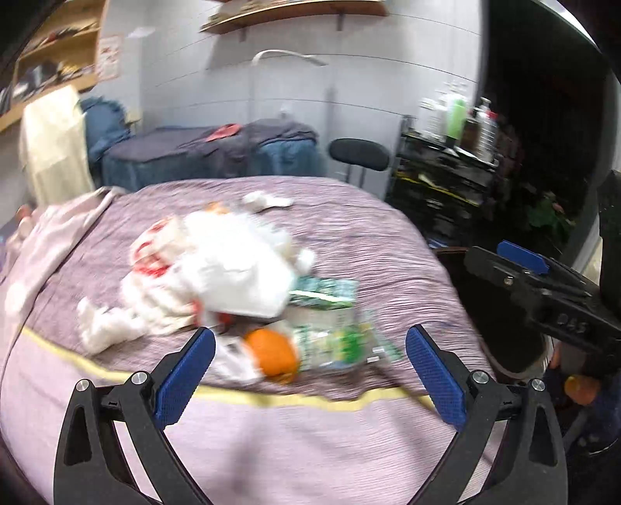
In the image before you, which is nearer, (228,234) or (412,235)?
(228,234)

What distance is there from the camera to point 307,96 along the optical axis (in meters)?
1.12

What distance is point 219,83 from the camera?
1.28m

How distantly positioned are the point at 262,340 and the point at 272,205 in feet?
0.82

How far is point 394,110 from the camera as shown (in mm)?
970

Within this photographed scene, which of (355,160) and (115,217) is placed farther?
(355,160)

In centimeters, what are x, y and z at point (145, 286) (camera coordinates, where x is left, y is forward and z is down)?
(17.1, 20.1, 2.6)

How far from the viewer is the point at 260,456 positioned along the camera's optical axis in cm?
11.5

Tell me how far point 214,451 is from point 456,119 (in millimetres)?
1003

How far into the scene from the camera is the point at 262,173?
838mm

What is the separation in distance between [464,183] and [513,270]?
0.68 metres

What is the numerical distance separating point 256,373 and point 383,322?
0.14 metres

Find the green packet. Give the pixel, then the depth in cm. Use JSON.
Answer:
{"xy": [324, 289], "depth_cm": 23.4}

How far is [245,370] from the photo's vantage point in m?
0.15

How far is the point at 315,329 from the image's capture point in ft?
0.68

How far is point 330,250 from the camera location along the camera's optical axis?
32.0 cm

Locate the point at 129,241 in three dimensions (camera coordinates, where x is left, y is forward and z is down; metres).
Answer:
(0.312, 0.321, -0.034)

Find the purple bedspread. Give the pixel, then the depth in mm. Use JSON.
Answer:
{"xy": [369, 237], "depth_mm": 324}

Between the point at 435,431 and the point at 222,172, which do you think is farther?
the point at 222,172
